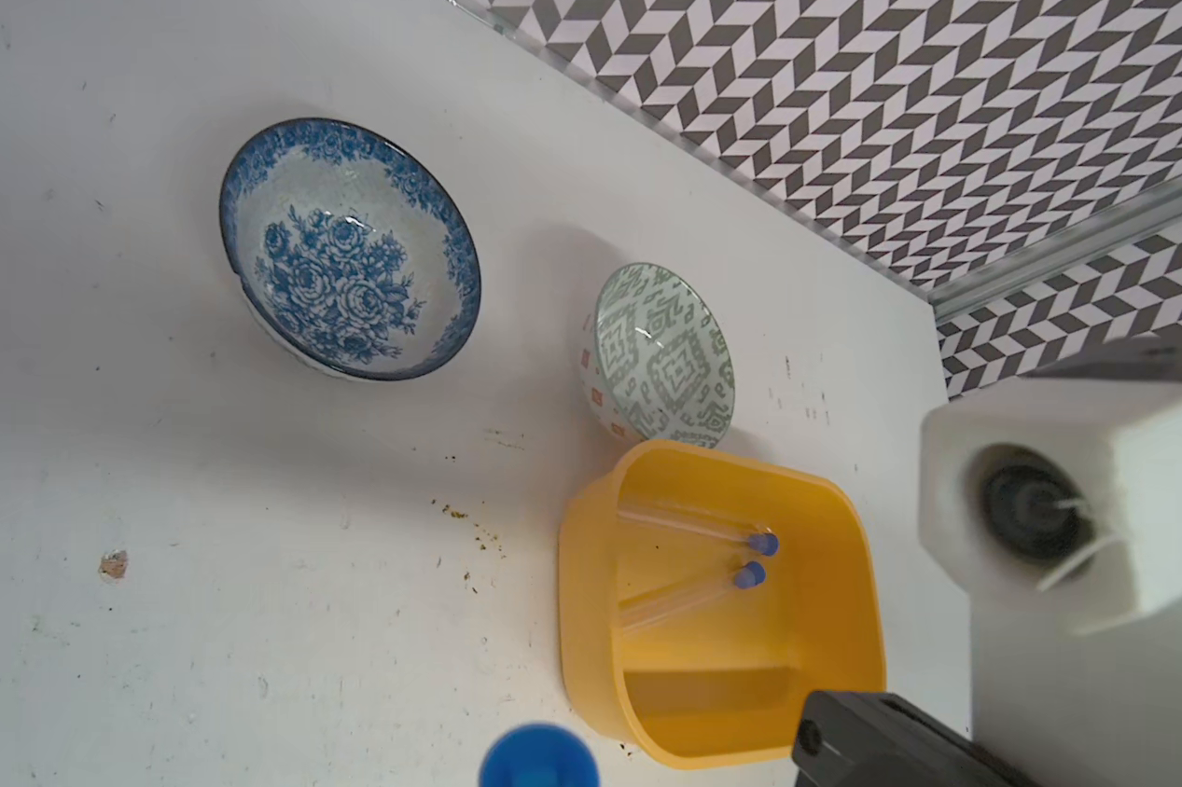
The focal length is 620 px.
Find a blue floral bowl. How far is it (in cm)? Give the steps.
Location: (350, 249)
Edge pixels: (248, 299), (450, 199)
Apparent size = √((450 − 248)² + (299 − 199)²) = 225 px
Physical size ≈ 10.9 cm
Depth = focal length × physical size ÷ apparent size = 620 × 10.9 ÷ 225 = 30.0 cm
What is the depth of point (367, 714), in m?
0.302
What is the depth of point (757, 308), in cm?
56.5
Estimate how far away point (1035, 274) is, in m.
0.727
